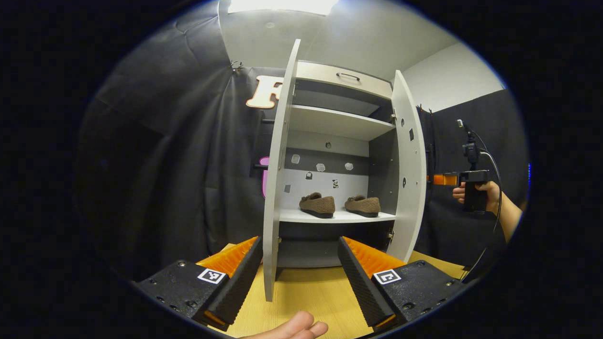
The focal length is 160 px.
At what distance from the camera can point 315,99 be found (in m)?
0.71

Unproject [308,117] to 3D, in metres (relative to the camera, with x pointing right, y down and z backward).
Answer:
(0.030, -0.254, -0.621)

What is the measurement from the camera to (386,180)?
621 millimetres

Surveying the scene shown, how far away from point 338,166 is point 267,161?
1.244 feet

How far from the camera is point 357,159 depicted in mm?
802

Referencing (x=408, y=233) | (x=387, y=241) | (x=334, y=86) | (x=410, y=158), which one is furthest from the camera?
(x=334, y=86)

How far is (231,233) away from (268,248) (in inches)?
27.97

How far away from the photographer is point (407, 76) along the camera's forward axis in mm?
1140

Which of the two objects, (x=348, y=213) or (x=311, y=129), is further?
(x=311, y=129)

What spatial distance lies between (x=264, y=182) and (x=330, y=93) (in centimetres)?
62.5

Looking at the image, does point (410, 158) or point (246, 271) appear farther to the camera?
point (410, 158)

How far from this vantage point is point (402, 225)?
0.42 meters

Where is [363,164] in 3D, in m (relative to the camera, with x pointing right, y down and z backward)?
(0.346, -0.031, -0.805)

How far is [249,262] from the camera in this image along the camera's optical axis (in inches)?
3.81

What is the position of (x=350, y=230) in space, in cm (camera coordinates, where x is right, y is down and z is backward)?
(26.5, 37.3, -73.4)

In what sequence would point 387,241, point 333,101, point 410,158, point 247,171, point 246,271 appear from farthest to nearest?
point 247,171
point 333,101
point 387,241
point 410,158
point 246,271

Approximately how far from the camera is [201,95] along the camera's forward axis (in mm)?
544

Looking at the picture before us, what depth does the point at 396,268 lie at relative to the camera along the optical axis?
0.06 meters

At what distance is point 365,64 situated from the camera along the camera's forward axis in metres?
1.33

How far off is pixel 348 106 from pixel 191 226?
1.05 meters

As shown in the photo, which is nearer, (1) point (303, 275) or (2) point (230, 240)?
(1) point (303, 275)

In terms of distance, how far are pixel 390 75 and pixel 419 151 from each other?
1.86 metres

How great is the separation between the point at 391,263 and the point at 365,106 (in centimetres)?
82.0
